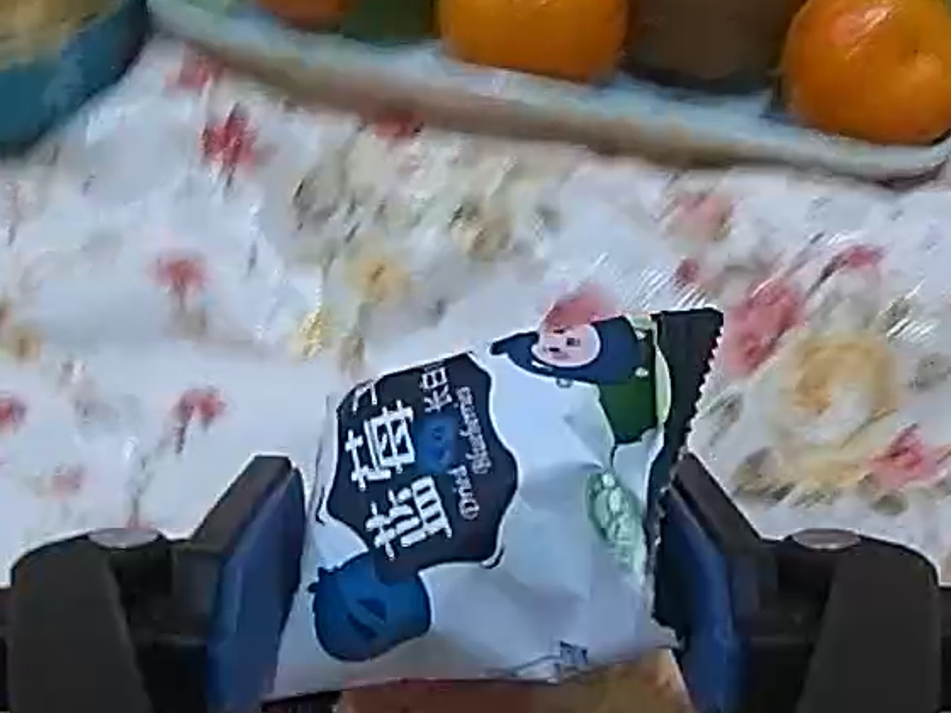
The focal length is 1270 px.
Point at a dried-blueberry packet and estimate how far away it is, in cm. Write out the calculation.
Position in the image: (496, 506)
Opposite edges: (490, 343), (508, 681)
Apparent size = sqrt((508 - 490)^2 + (681 - 343)^2) = 338 px
True size ≈ 3.6 cm
Distance from the camera = focal length * true size / apparent size = 1270 * 3.6 / 338 = 13.5 cm
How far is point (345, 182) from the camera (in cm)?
23.9
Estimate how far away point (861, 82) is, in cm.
26.5
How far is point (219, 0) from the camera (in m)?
0.289
